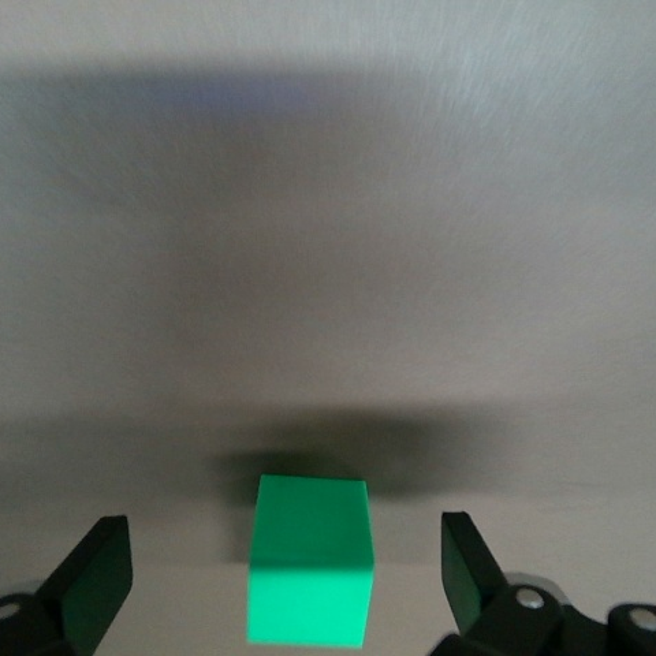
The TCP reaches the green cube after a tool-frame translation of 0.01 meters right, 0.00 meters down and 0.02 meters back.
